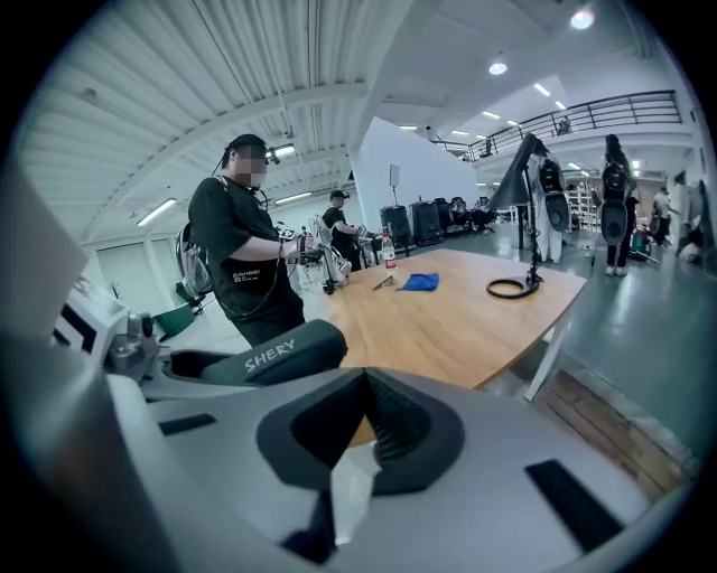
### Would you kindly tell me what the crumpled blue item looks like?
A piece of cloth

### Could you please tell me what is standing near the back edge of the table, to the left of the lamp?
It is a clear plastic bottle with a red label.

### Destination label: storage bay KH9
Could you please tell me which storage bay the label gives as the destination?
The label gives storage bay KH9 as the destination.

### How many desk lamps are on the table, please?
There is one desk lamp on the table.

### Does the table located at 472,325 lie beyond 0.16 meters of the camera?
Yes

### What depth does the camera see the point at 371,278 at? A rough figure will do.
0.96 meters

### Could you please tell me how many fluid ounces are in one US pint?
16 US fluid ounces

